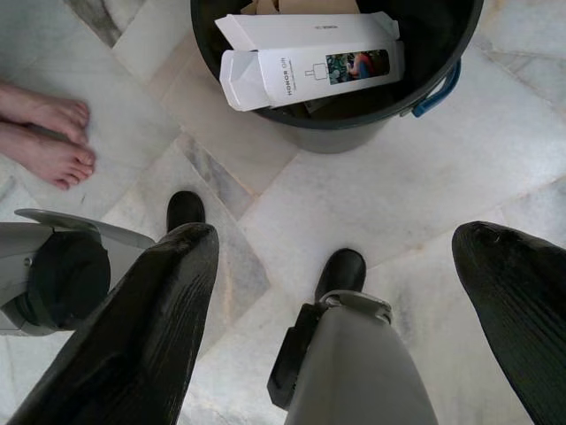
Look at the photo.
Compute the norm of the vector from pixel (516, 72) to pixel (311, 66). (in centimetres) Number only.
40.1

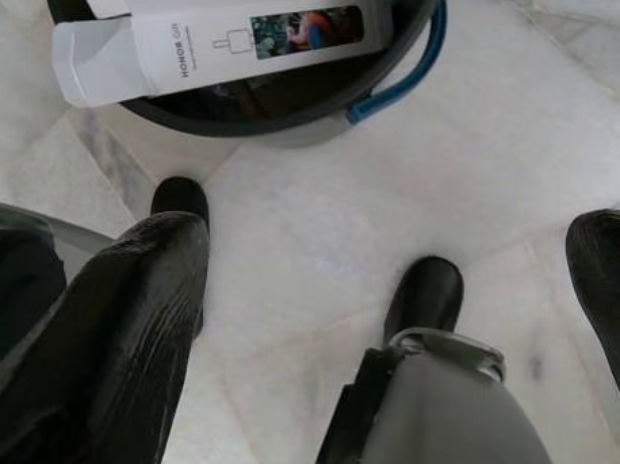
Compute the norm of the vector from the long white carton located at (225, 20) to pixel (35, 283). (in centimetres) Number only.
23.5

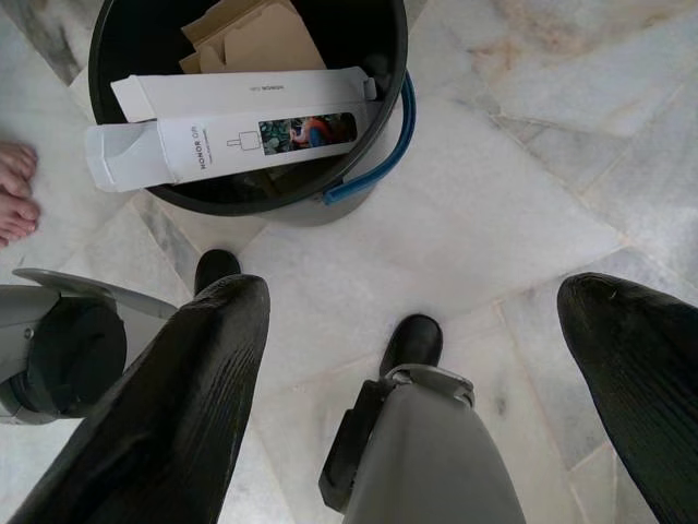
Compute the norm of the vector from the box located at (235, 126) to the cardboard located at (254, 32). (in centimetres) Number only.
12.3

